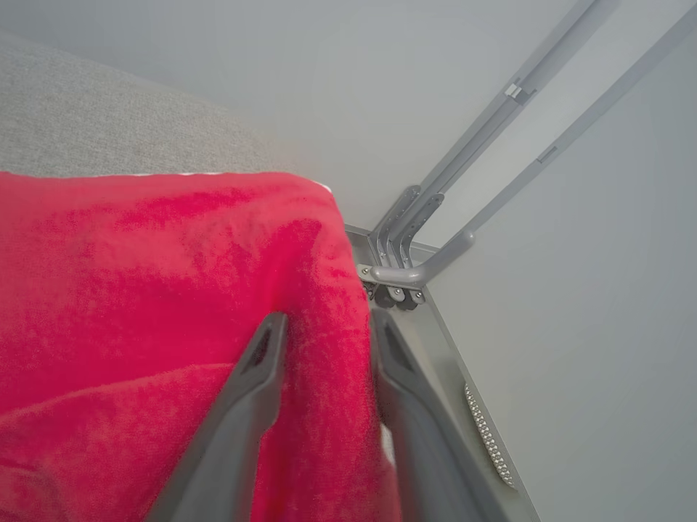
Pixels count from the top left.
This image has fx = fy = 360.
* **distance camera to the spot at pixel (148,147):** 24.4 centimetres
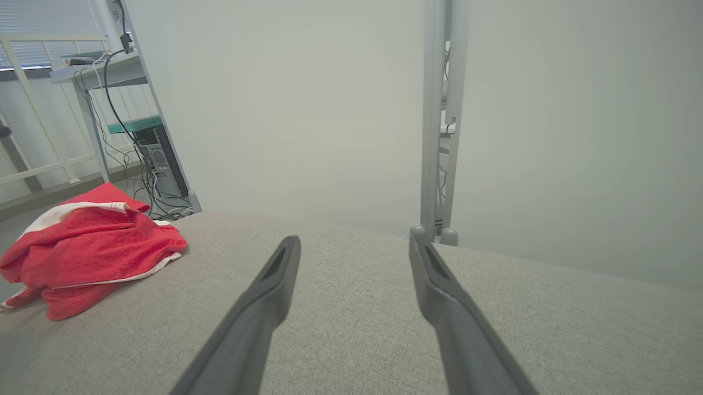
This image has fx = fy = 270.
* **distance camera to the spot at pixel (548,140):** 48.4 centimetres
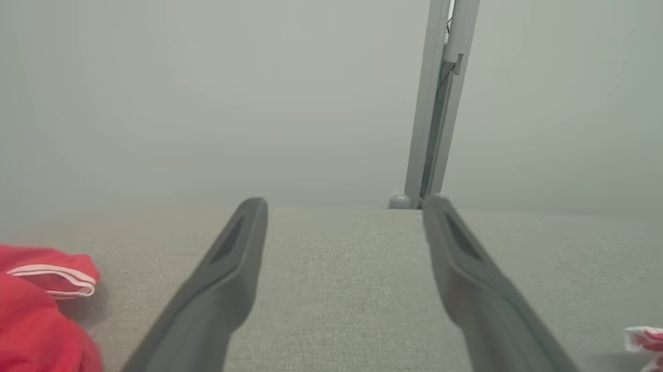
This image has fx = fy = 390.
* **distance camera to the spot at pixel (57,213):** 77.8 centimetres
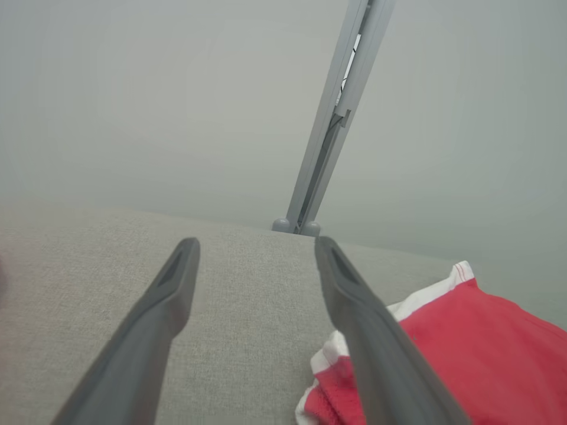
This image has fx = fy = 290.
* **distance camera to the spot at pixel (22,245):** 25.4 centimetres
